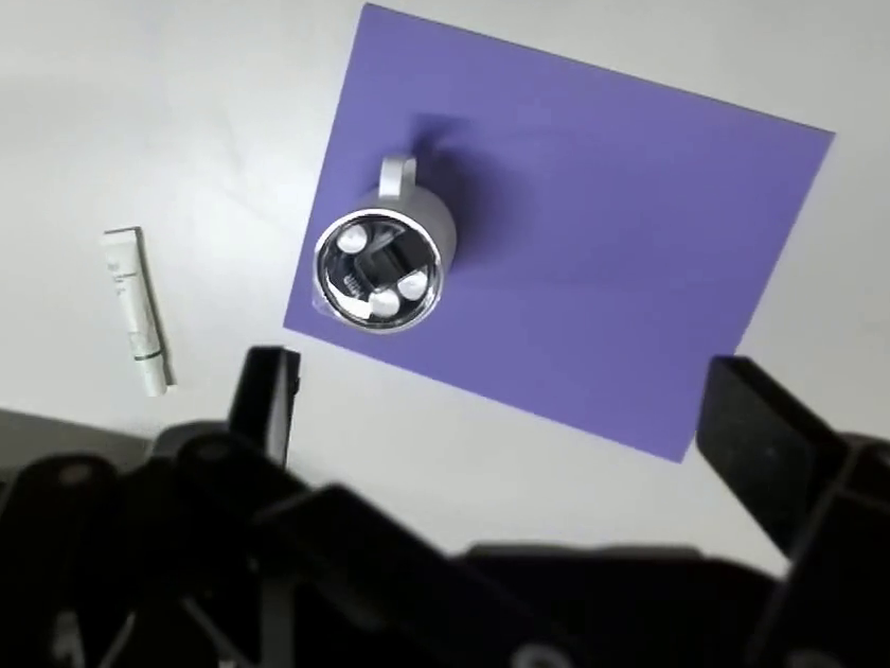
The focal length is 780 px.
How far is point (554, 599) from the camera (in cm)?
8.8
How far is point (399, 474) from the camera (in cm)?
66.0
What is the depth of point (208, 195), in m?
0.620
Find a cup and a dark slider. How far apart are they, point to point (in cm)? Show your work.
Cup: at (435, 220), depth ≈ 52.1 cm
Dark slider: at (393, 260), depth ≈ 50.3 cm
Offset in the image plane ≈ 4.0 cm
Depth offset = 52.1 - 50.3 = 1.8 cm
Total distance = √(offset in the image plane² + depth offset²) = √(4.0² + 1.8²) = 4.4 cm
